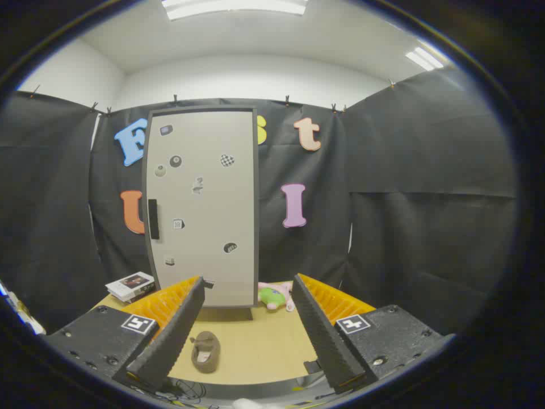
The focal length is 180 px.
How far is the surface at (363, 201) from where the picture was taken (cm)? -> 119.4
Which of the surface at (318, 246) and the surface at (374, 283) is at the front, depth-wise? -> surface at (374, 283)
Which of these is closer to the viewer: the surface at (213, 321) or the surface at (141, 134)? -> surface at (213, 321)
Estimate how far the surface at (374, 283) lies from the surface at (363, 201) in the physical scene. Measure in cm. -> 67.1
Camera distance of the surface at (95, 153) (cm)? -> 83.2
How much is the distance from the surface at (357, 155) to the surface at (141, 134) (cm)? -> 158.1
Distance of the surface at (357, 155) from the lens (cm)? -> 118.9
